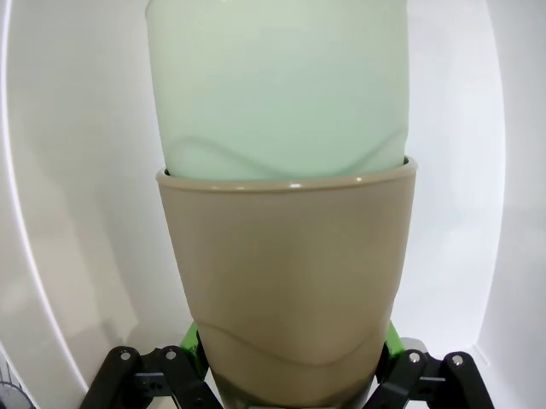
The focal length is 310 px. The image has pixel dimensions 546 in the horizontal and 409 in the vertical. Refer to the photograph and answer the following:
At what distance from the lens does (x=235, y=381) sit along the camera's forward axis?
89 mm

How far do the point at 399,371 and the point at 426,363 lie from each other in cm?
1.2

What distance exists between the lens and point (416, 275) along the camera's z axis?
0.262m

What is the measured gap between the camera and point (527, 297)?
9.73 inches

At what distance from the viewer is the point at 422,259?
26.3 centimetres

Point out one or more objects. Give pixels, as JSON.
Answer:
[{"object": "tan wall", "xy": [290, 272]}]

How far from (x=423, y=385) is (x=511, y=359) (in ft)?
0.939

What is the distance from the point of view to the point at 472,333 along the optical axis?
0.816 feet

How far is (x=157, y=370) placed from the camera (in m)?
0.087

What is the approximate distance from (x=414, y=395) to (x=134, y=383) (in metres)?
0.094

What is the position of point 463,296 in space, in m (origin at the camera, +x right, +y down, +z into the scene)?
(0.190, 0.079, 0.257)

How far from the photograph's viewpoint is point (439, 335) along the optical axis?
9.85 inches

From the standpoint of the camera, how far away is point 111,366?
0.263 feet

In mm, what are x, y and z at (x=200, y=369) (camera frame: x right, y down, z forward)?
(-26, 56, 100)

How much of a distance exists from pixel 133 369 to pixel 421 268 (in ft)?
0.845
